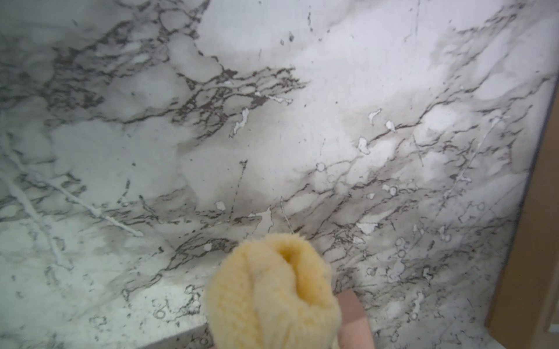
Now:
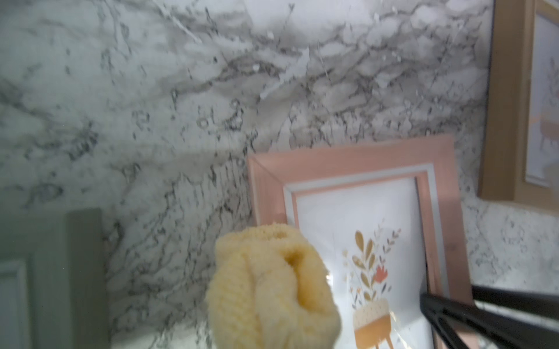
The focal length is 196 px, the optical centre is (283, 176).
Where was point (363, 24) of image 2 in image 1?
[343, 159]
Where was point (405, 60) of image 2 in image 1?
[401, 191]
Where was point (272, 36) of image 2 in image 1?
[222, 207]
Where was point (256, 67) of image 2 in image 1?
[208, 246]
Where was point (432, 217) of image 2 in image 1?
out of view
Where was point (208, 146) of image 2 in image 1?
[169, 333]
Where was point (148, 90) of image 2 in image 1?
[98, 297]
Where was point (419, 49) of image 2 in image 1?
[424, 170]
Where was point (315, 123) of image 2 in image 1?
hidden
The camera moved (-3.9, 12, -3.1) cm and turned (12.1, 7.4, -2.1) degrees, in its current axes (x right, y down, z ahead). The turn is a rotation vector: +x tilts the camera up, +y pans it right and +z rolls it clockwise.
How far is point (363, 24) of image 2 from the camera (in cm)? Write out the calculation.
Match in image 1: (343, 159)
Lens distortion: small, but non-square pixels can throw off triangulation
Depth by eye ≈ 14.3 cm
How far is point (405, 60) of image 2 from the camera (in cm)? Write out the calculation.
Match in image 1: (401, 191)
Lens distortion: small, but non-square pixels can throw off triangulation
Depth by eye ≈ 15.1 cm
